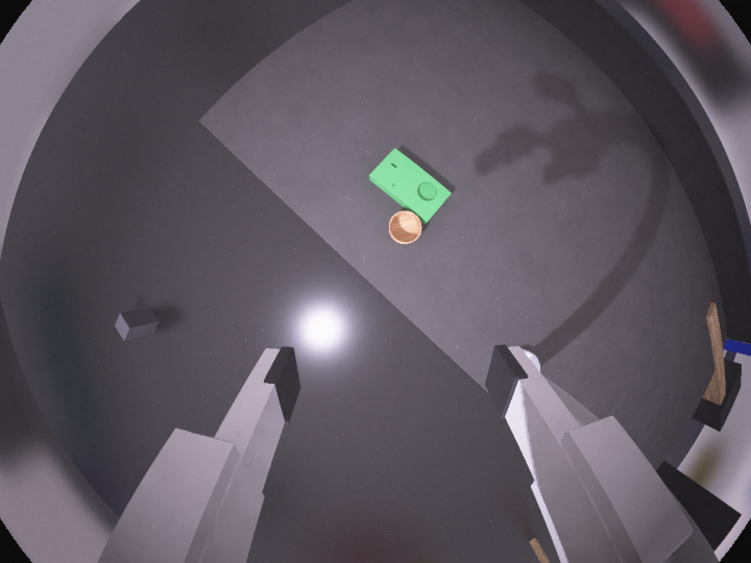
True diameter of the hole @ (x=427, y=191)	3.2 centimeters
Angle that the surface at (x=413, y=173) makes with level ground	0°
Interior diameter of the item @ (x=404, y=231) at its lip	4.8 centimeters
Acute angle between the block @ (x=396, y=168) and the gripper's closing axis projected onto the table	40°
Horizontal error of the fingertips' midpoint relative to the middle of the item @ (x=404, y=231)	12.0 centimeters
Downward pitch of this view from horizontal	88°
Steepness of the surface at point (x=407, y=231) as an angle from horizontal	0°
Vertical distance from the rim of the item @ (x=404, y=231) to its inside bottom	2.8 centimeters
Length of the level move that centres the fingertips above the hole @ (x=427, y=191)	18.9 centimeters
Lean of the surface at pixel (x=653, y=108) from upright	0°
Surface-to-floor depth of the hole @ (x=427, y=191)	0.9 centimeters
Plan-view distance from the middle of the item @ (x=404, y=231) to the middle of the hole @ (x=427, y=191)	7.0 centimeters
